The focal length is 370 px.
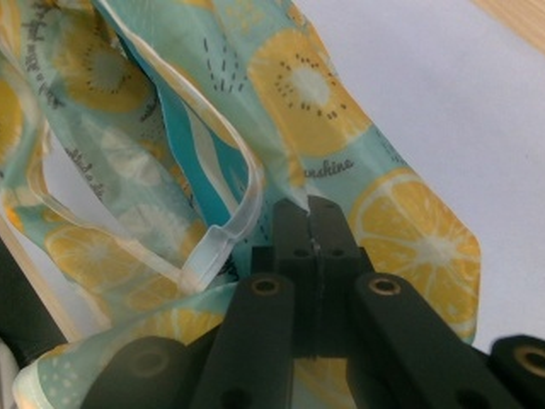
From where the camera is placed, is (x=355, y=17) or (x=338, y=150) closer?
(x=338, y=150)

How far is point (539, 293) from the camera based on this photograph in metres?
0.307

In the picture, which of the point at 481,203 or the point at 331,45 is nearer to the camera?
the point at 481,203

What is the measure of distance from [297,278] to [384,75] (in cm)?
33.2

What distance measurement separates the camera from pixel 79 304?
354 millimetres

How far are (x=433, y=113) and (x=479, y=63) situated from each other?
0.220 ft

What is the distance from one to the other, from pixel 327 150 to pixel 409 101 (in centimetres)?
26.4

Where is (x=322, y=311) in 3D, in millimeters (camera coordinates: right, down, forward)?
(11, 23, 81)

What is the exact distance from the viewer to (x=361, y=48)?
372mm

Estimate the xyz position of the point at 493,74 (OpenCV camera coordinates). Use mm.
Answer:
(209, -124, 349)

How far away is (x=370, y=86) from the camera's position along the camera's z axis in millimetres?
363

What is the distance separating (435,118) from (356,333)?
32.5 cm

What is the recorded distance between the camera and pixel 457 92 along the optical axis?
350mm

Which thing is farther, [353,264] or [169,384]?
[353,264]

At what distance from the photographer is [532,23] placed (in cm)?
36.4

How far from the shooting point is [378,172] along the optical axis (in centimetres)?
12.6

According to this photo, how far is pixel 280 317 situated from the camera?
6.3 centimetres

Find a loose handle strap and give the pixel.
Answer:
[230,230]
